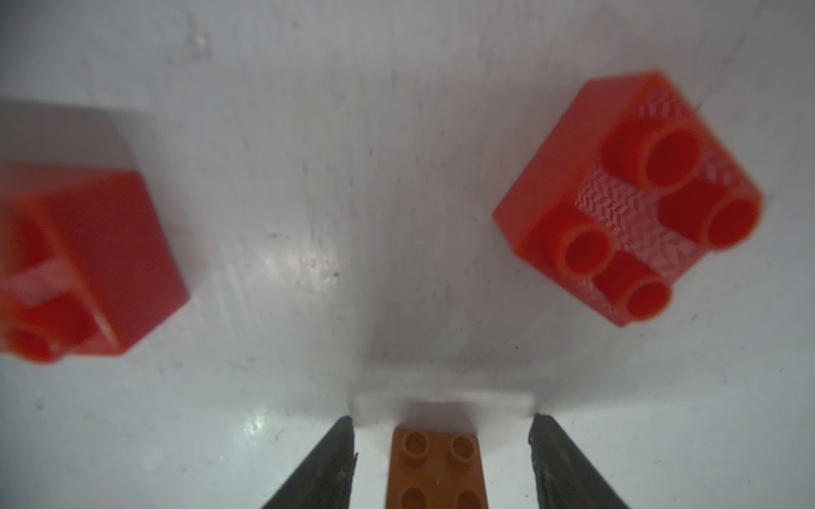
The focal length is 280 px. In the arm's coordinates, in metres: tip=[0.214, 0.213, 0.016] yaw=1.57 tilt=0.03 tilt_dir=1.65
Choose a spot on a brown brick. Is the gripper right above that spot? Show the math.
Brown brick: at (436, 467)
Where the gripper would land: (434, 412)
Gap right in the picture: about 0.000 m
Gap up in the picture: about -0.008 m
Picture right, in the arm's axes = (cos(yaw), sin(yaw)) = (cos(1.57), sin(1.57)) = (0.001, 1.000)
Picture up, in the arm's axes = (-sin(yaw), cos(yaw)) = (-1.000, 0.001)
Move = gap right * picture right + gap up * picture up = 0.000 * (0.001, 1.000) + (-0.008) * (-1.000, 0.001) = (0.008, 0.000) m
Target = tip + move = (0.214, 0.213) + (0.008, 0.000) = (0.222, 0.213) m
Distance to move = sqrt(0.008^2 + 0.000^2) = 0.008 m
Lined up (within 0.02 m)? 0.008 < 0.02, so yes
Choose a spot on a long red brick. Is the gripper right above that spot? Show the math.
Long red brick: at (88, 264)
Where the gripper would land: (434, 412)
Gap right in the picture: about -0.067 m
Gap up in the picture: about 0.064 m
Picture right, in the arm's axes = (cos(yaw), sin(yaw)) = (cos(1.57), sin(1.57)) = (0.001, 1.000)
Picture up, in the arm's axes = (-sin(yaw), cos(yaw)) = (-1.000, 0.001)
Move = gap right * picture right + gap up * picture up = -0.067 * (0.001, 1.000) + 0.064 * (-1.000, 0.001) = (-0.064, -0.067) m
Target = tip + move = (0.214, 0.213) + (-0.064, -0.067) = (0.150, 0.146) m
Distance to move = sqrt((-0.064)^2 + (-0.067)^2) = 0.093 m
Lined up (within 0.02 m)? 0.093 >= 0.02, so no
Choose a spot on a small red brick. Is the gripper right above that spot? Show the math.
Small red brick: at (630, 198)
Where the gripper would land: (434, 412)
Gap right in the picture: about 0.033 m
Gap up in the picture: about 0.075 m
Picture right, in the arm's axes = (cos(yaw), sin(yaw)) = (cos(1.57), sin(1.57)) = (0.001, 1.000)
Picture up, in the arm's axes = (-sin(yaw), cos(yaw)) = (-1.000, 0.001)
Move = gap right * picture right + gap up * picture up = 0.033 * (0.001, 1.000) + 0.075 * (-1.000, 0.001) = (-0.075, 0.033) m
Target = tip + move = (0.214, 0.213) + (-0.075, 0.033) = (0.139, 0.246) m
Distance to move = sqrt((-0.075)^2 + 0.033^2) = 0.082 m
Lined up (within 0.02 m)? 0.082 >= 0.02, so no
